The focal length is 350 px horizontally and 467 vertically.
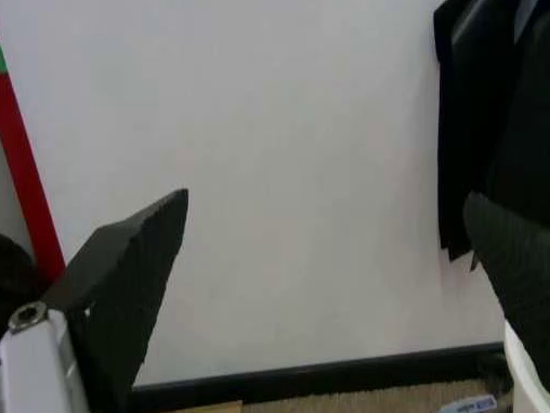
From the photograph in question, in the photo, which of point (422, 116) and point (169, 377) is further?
point (169, 377)

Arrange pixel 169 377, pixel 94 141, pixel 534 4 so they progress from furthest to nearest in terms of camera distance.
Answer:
pixel 169 377, pixel 94 141, pixel 534 4

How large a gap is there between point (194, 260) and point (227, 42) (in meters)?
0.248

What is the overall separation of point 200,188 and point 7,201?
39.4 cm

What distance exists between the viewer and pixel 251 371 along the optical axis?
636mm

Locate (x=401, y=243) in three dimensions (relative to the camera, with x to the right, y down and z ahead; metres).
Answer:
(0.205, 0.044, 0.552)

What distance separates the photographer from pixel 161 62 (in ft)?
1.555

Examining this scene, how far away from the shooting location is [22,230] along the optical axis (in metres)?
0.660

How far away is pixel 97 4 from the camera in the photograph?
46.1cm

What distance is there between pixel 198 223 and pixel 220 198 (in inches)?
1.77

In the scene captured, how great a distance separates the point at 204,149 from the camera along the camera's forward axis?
501 mm

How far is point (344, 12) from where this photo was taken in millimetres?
439

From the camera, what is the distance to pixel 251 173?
20.02 inches

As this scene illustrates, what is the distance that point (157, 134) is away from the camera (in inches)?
19.73

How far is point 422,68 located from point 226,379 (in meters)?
0.501

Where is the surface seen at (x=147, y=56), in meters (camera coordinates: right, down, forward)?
(-0.167, -0.148, 0.473)

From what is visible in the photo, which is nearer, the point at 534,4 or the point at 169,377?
the point at 534,4

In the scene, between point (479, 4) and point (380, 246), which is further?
point (380, 246)

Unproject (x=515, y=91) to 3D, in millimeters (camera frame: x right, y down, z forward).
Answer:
(323, -115, 445)

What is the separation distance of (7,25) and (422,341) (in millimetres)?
730

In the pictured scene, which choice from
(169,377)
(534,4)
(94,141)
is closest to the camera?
(534,4)

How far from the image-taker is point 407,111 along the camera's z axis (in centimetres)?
47.8

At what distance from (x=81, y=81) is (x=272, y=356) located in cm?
43.7
